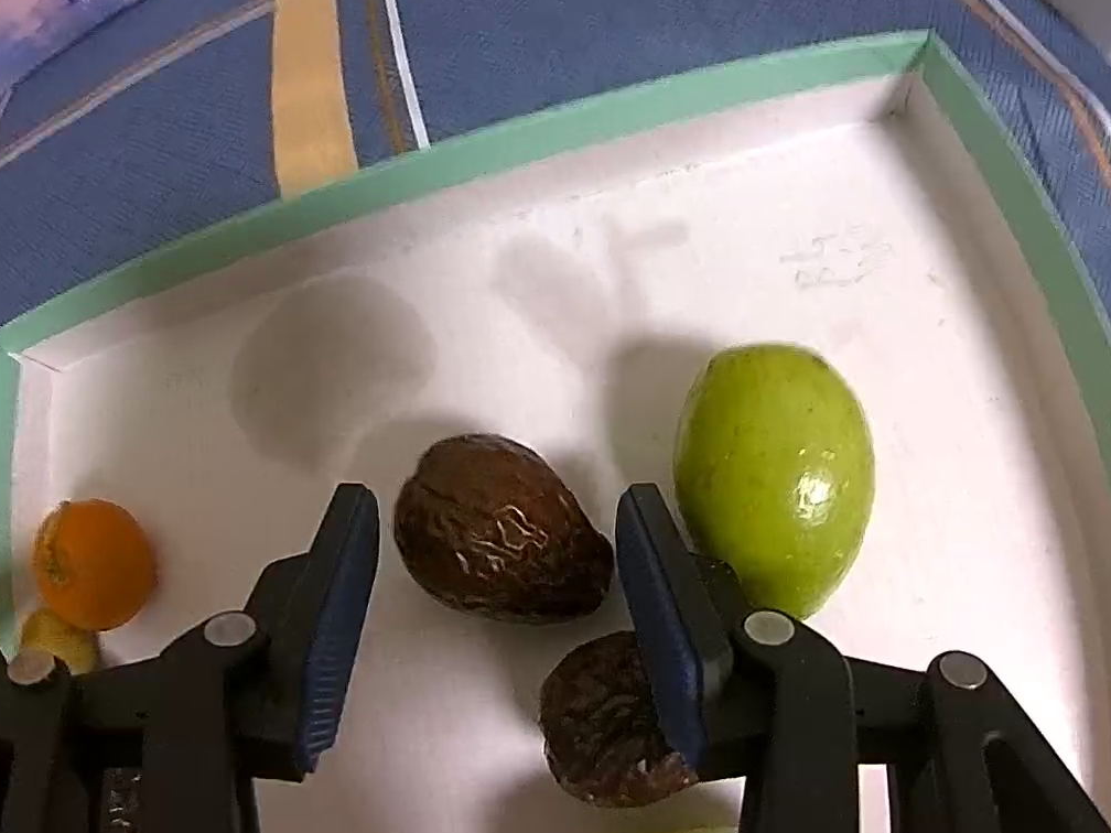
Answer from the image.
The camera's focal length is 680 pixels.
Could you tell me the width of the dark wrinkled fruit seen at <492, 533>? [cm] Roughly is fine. Close to 4 cm.
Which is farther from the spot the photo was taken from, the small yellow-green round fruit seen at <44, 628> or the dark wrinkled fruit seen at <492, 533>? The small yellow-green round fruit is further away.
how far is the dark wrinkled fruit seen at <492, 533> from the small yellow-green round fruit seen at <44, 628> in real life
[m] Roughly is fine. Just about 0.13 m.
